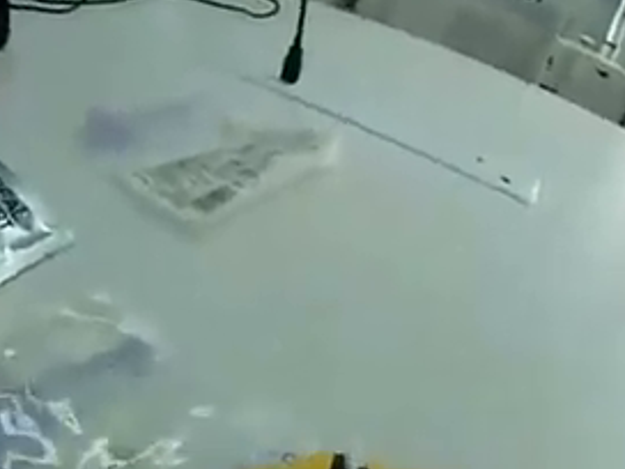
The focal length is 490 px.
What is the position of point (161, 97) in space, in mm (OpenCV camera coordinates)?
(-124, -109, 370)

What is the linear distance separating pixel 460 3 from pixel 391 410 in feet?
3.349

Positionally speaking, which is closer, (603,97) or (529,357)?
(529,357)

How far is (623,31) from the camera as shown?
14.184 feet

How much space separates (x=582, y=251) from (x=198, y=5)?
0.636 m

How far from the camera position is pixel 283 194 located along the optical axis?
28.9 centimetres

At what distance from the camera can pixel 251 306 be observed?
0.210 metres

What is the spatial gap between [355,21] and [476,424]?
77.9 centimetres

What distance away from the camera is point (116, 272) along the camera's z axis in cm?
20.8

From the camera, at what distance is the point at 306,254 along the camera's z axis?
0.815 ft

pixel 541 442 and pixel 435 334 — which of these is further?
pixel 435 334

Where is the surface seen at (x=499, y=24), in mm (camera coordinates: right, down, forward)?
(399, -463, 936)

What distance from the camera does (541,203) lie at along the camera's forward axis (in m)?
0.363

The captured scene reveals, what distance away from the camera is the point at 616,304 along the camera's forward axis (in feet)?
0.883

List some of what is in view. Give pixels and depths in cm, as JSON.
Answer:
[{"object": "counter", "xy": [531, 327], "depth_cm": 23.6}]

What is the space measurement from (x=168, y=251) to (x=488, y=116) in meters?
0.423

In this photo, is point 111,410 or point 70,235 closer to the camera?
point 111,410

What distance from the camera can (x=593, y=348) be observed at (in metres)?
0.229
